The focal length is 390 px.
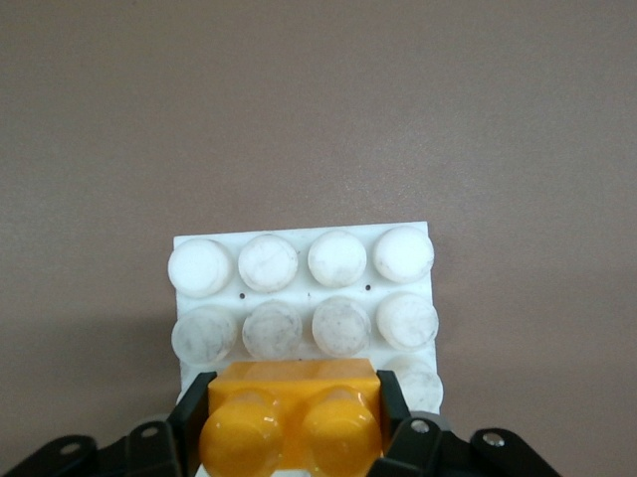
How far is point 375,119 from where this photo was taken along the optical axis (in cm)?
19.9

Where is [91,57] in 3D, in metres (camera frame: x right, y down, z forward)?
(-0.118, -0.095, 0.196)

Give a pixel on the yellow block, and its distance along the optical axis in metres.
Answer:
(291, 421), 0.132 metres

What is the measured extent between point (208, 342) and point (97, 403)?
7.3 centimetres

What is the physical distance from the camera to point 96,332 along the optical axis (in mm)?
192

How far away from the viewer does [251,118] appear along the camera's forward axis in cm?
19.8

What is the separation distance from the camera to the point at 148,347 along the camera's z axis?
0.193 meters

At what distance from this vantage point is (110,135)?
195 millimetres

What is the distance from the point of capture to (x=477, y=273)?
19.9cm

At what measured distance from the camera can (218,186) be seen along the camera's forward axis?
19.7 centimetres

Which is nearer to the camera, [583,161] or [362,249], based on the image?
[362,249]

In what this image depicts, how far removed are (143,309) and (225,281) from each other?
4.9 centimetres

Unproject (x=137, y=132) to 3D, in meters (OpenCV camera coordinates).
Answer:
(-0.094, -0.056, 0.196)

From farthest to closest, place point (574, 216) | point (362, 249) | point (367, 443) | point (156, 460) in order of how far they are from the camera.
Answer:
point (574, 216), point (362, 249), point (367, 443), point (156, 460)

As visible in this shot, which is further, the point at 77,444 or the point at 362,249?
the point at 362,249

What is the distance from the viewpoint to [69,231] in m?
0.193

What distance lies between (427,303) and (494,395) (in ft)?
0.216
